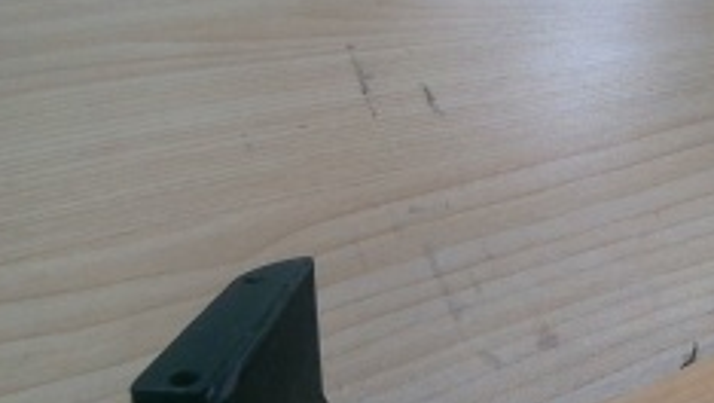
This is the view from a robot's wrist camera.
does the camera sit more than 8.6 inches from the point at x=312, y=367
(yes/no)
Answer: No.
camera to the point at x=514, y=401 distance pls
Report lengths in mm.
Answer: Looks like 156 millimetres.
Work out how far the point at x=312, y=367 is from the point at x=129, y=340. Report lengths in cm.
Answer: Roughly 10.5 centimetres.
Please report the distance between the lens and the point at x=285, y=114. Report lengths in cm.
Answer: Roughly 23.3 centimetres from the viewpoint.
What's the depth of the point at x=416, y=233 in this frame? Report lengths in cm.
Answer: 19.4 centimetres.
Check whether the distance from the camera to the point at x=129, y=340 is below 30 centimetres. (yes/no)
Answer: Yes.
